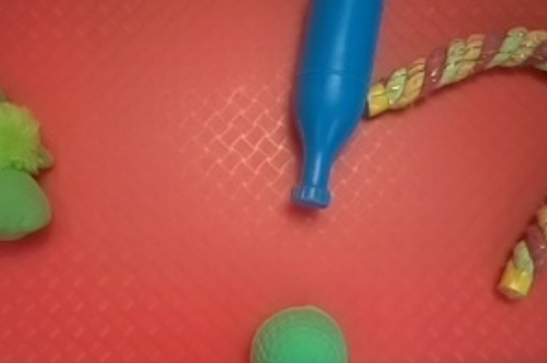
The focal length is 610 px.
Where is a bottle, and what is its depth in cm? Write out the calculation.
Location: (334, 76)
Edges: (297, 80), (368, 92)
Apparent size = √((368 − 297)² + (92 − 80)²) = 72 px
True size ≈ 3.2 cm
Distance = focal length × true size ÷ apparent size = 610 × 3.2 ÷ 72 = 27.1 cm
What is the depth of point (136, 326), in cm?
28.5
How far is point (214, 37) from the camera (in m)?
0.294
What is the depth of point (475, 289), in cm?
28.7
